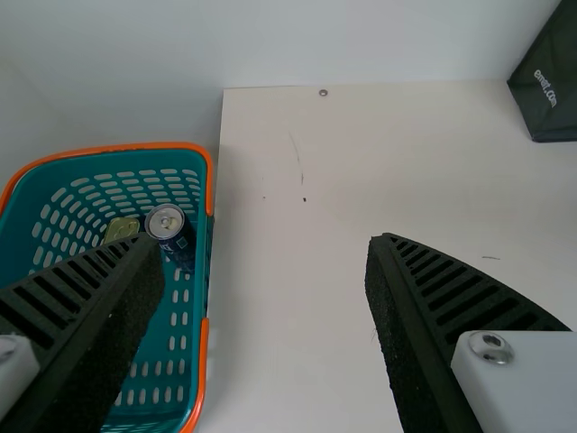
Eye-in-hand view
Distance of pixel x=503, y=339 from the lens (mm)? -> about 67 millimetres
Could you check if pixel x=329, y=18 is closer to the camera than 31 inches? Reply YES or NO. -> YES
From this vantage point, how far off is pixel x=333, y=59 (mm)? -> about 563 millimetres
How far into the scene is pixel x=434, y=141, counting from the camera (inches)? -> about 21.5 inches
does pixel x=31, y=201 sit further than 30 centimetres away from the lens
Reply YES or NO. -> YES
